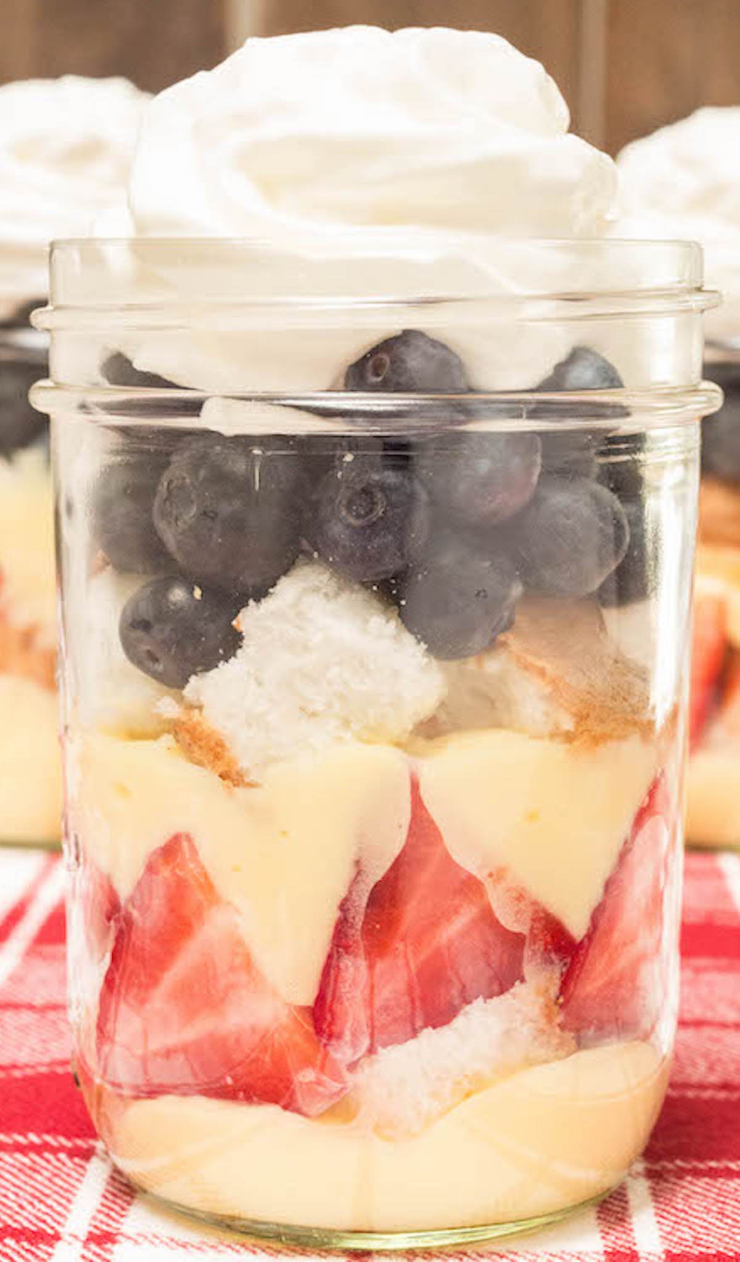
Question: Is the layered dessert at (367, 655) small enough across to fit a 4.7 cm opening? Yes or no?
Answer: No

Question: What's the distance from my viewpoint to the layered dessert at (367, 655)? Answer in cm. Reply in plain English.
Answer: The camera is separated from the layered dessert at (367, 655) by 32 cm.

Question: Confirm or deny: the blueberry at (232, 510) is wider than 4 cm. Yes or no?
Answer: No

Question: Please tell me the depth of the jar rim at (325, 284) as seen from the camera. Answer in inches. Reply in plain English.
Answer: The jar rim at (325, 284) sits 13 in from the camera.

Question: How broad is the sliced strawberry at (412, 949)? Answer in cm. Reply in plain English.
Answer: The sliced strawberry at (412, 949) has a width of 3 cm.

